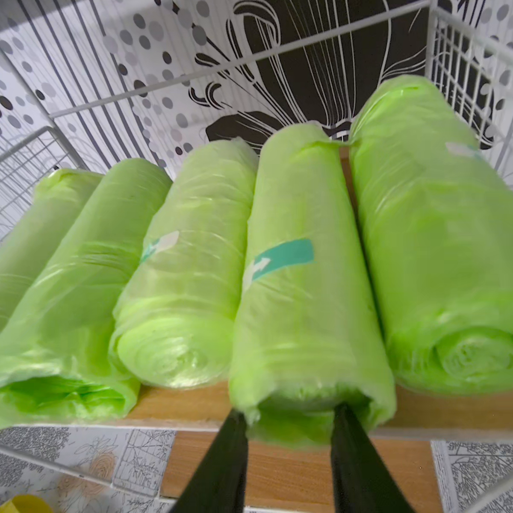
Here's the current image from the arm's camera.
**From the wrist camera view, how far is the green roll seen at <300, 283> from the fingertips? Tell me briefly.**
From the fingertips, the distance to the green roll seen at <300, 283> comes to 45 mm.

